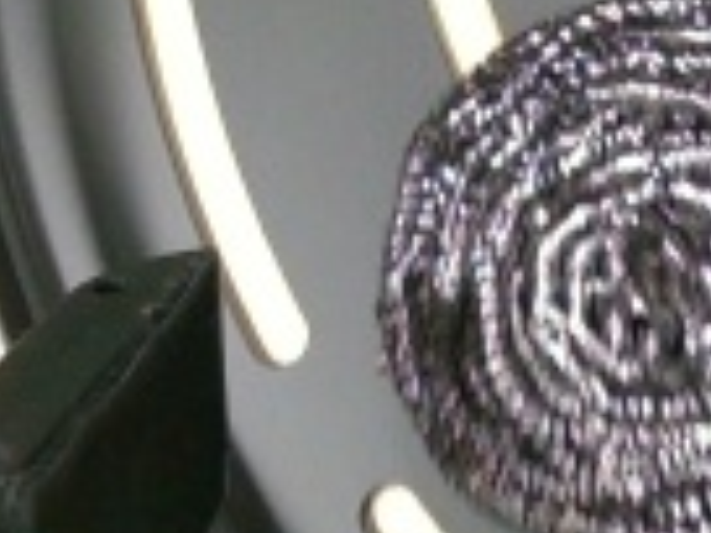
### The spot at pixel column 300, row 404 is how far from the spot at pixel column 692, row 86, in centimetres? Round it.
About 7 cm.

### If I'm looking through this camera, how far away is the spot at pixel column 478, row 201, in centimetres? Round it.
About 11 cm.

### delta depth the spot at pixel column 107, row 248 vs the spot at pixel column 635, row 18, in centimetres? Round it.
About 5 cm.

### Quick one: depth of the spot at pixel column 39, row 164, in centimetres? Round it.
About 16 cm.

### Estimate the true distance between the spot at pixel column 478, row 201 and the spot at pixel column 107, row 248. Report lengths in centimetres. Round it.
About 7 cm.

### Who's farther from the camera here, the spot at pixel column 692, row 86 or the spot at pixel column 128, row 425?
The spot at pixel column 692, row 86.

